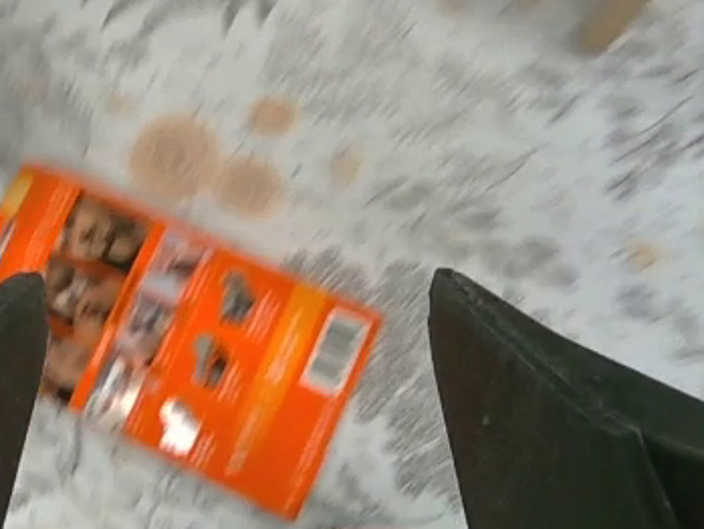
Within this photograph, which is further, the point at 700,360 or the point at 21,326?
the point at 700,360

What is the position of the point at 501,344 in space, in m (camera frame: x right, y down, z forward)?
(0.020, 0.011, 0.113)

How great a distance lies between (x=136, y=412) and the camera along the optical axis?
358mm

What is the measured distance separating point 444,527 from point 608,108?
0.702ft

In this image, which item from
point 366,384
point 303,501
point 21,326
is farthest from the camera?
point 366,384

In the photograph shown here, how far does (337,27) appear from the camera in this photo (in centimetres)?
40.3

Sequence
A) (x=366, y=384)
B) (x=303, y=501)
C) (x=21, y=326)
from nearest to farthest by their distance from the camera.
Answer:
(x=21, y=326) → (x=303, y=501) → (x=366, y=384)

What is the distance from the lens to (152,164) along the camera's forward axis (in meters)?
0.394

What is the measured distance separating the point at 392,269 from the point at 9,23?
0.243 m

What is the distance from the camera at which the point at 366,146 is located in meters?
0.397

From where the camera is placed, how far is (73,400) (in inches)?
14.10

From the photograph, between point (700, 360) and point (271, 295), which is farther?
point (700, 360)

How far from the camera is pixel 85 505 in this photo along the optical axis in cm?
37.9

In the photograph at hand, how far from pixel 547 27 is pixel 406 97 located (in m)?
0.079

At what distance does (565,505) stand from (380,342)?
0.969 feet

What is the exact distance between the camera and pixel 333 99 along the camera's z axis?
39.9 cm

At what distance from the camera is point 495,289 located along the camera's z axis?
1.286 feet

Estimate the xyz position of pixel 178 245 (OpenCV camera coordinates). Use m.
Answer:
(-0.081, -0.009, 0.366)

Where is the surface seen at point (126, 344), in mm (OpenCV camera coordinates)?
(-104, 37, 361)

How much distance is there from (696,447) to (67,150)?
0.372 meters

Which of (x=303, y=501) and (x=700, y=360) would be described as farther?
(x=700, y=360)

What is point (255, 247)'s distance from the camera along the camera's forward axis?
0.391 m

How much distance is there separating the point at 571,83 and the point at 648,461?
0.353 metres
